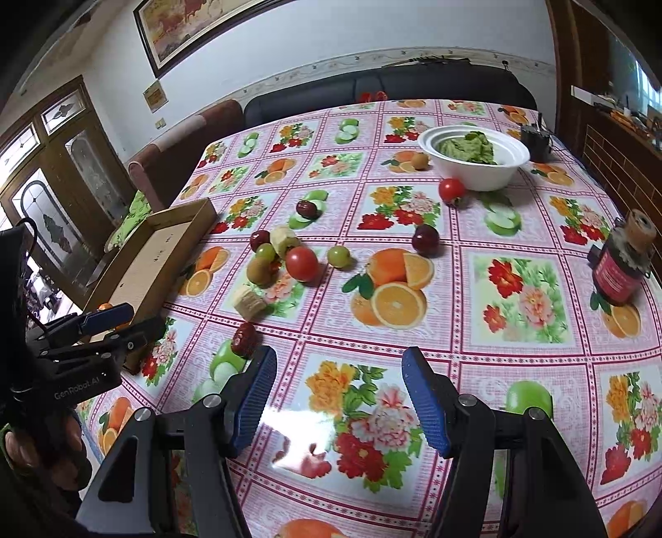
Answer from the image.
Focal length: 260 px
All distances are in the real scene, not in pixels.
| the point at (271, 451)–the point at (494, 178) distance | 34.3 cm |
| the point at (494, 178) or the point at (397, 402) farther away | the point at (494, 178) |
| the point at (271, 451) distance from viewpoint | 15.0 cm |
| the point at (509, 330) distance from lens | 16.7 cm |
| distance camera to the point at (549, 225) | 21.4 cm |
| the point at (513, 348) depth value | 15.6 cm |
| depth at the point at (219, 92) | 146.0 cm |
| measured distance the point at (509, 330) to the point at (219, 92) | 233.2 cm |
